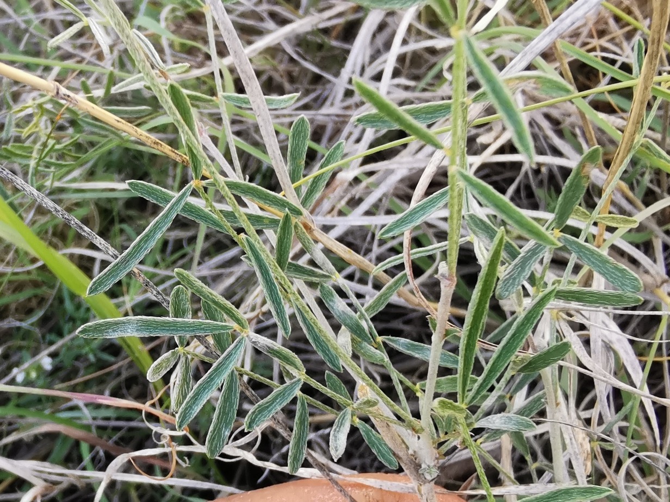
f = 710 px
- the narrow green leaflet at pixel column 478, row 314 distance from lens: 6.3 inches.
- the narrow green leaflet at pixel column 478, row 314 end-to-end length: 1.6 inches.
